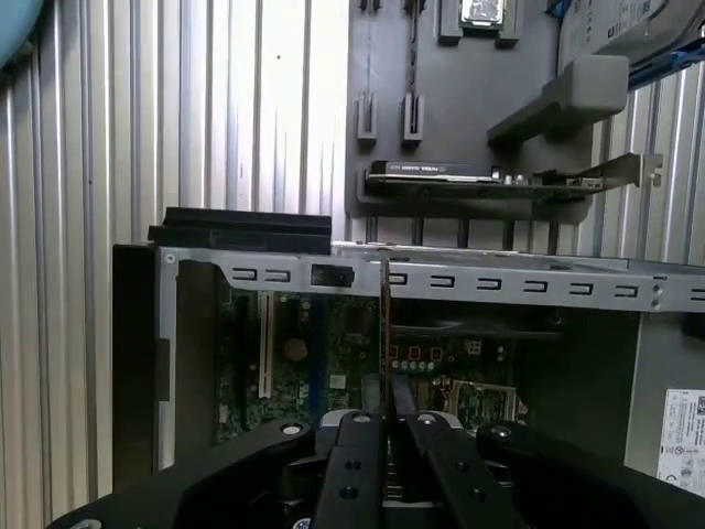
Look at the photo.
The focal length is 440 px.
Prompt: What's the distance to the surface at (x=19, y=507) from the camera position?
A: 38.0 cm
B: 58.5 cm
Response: A: 38.0 cm

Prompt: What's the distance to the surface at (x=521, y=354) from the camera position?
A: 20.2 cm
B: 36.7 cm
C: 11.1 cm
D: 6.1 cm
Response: B: 36.7 cm

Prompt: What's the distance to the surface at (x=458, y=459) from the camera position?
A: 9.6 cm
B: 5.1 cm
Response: A: 9.6 cm

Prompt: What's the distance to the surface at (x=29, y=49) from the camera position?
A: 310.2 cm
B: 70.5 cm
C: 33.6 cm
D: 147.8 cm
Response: C: 33.6 cm

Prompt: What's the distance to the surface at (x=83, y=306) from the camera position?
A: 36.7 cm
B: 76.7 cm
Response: A: 36.7 cm

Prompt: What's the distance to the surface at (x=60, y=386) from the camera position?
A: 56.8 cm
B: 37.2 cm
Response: B: 37.2 cm

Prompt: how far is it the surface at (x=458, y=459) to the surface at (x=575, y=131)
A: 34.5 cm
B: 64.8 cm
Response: A: 34.5 cm

